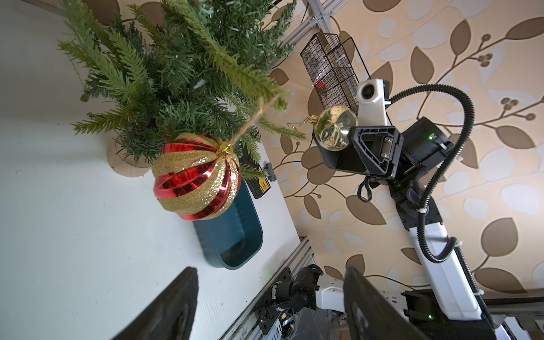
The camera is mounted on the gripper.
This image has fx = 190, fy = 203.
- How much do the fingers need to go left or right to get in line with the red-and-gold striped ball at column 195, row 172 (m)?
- 0.060 meters to the left
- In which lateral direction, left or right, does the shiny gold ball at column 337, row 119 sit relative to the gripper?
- right
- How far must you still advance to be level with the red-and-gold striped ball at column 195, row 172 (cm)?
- 7.2 centimeters
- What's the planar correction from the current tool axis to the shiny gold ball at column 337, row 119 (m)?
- 0.089 meters to the right; 0.029 meters up
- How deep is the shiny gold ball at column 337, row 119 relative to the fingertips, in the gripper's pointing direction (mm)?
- 194 millimeters
